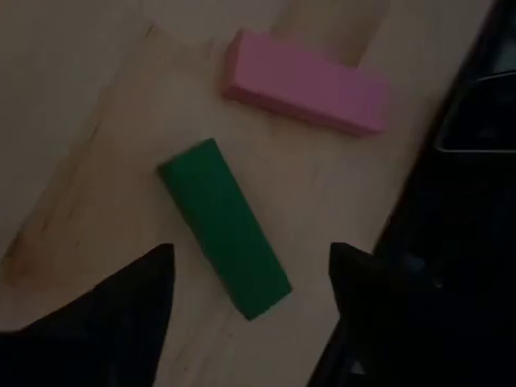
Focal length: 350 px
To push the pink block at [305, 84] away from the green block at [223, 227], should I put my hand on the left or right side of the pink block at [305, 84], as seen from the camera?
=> left
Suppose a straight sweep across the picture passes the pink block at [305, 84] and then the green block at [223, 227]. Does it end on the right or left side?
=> left
